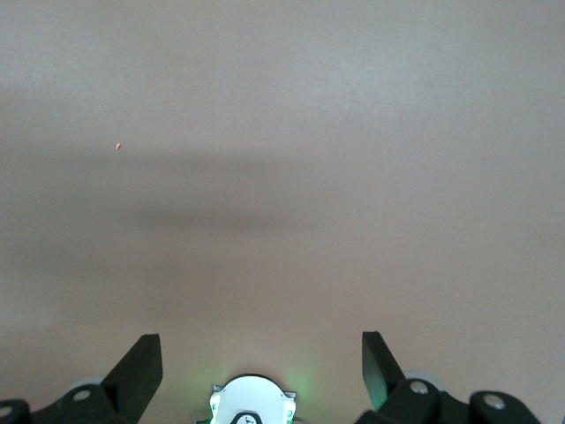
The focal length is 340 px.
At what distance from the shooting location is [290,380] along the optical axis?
748mm

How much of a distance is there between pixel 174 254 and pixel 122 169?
18.8 centimetres

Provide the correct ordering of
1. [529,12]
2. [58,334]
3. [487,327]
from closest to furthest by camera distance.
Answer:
[529,12] → [487,327] → [58,334]

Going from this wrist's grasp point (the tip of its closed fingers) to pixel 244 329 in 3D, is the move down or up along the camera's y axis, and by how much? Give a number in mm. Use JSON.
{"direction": "down", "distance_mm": 182}

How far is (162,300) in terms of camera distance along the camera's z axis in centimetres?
70.4

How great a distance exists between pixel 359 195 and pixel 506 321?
1.315 feet

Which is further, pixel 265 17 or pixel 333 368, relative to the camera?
pixel 333 368

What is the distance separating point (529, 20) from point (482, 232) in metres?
0.35

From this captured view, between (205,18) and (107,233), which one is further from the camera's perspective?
(107,233)

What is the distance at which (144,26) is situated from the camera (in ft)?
1.81

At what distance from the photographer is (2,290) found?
2.343ft

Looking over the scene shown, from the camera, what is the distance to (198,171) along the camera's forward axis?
2.031 ft

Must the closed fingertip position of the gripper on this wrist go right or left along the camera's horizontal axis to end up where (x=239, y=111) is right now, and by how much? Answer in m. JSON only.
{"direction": "left", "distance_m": 0.066}

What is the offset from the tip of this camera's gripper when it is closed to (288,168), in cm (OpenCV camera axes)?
(1.7, -14.0, 44.6)

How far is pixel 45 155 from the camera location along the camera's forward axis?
24.56 inches

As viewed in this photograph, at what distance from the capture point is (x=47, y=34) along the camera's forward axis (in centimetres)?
56.2

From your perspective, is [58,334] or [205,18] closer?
[205,18]

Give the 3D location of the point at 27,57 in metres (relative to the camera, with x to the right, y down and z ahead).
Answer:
(-0.435, -0.263, 0.574)

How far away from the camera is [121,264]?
0.68 meters

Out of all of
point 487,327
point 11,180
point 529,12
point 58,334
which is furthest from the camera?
point 58,334

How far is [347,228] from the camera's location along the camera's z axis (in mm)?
637

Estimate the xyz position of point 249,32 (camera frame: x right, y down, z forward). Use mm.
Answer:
(-57, -291, 546)

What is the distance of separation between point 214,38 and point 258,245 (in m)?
0.37

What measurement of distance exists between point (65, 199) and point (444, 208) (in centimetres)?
70.9

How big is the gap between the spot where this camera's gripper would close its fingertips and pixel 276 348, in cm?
60.6

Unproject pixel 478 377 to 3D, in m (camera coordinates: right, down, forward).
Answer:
(0.414, 0.350, 0.721)

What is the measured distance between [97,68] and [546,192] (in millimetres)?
809
